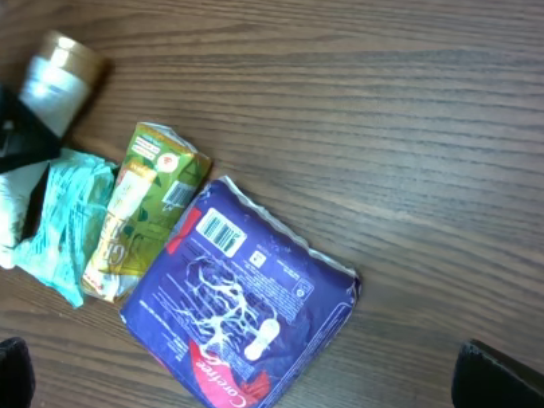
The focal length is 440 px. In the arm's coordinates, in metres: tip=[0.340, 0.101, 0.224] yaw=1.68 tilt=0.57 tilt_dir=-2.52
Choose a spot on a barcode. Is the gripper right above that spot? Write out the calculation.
Barcode: pixel (215, 227)
Spot straight below the gripper: (330, 277)
Gap right in the image ≈ -0.075 m
Gap up in the image ≈ 0.030 m
Image right, in the arm's axes = (cos(yaw), sin(yaw)) = (cos(1.68), sin(1.68)) = (-0.109, 0.994)
Image up, in the arm's axes = (-sin(yaw), cos(yaw)) = (-0.994, -0.109)
Move = gap right × image right + gap up × image up = -0.075 × (-0.109, 0.994) + 0.030 × (-0.994, -0.109) = (-0.022, -0.078) m
Goal = tip + move = (0.340, 0.101) + (-0.022, -0.078) = (0.318, 0.023) m
Length of the move = √((-0.022)² + (-0.078)²) = 0.081 m
Lined up (within 0.02 m)? 0.081 ≥ 0.02, so no
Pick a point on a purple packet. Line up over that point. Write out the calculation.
Purple packet: pixel (237, 310)
Spot straight below the gripper: (330, 277)
Gap right in the image ≈ -0.059 m
Gap up in the image ≈ -0.023 m
Image right, in the arm's axes = (cos(yaw), sin(yaw)) = (cos(1.68), sin(1.68)) = (-0.109, 0.994)
Image up, in the arm's axes = (-sin(yaw), cos(yaw)) = (-0.994, -0.109)
Move = gap right × image right + gap up × image up = -0.059 × (-0.109, 0.994) + (-0.023) × (-0.994, -0.109) = (0.029, -0.056) m
Goal = tip + move = (0.340, 0.101) + (0.029, -0.056) = (0.369, 0.045) m
Length of the move = √(0.029² + (-0.056)²) = 0.063 m
Lined up to begin with (within 0.02 m)? 0.063 ≥ 0.02, so no
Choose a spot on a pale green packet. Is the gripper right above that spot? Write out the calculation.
Pale green packet: pixel (51, 254)
Spot straight below the gripper: (330, 277)
Gap right in the image ≈ -0.227 m
Gap up in the image ≈ 0.008 m
Image right, in the arm's axes = (cos(yaw), sin(yaw)) = (cos(1.68), sin(1.68)) = (-0.109, 0.994)
Image up, in the arm's axes = (-sin(yaw), cos(yaw)) = (-0.994, -0.109)
Move = gap right × image right + gap up × image up = -0.227 × (-0.109, 0.994) + 0.008 × (-0.994, -0.109) = (0.017, -0.227) m
Goal = tip + move = (0.340, 0.101) + (0.017, -0.227) = (0.357, -0.126) m
Length of the move = √(0.017² + (-0.227)²) = 0.228 m
Lined up (within 0.02 m)? 0.228 ≥ 0.02, so no
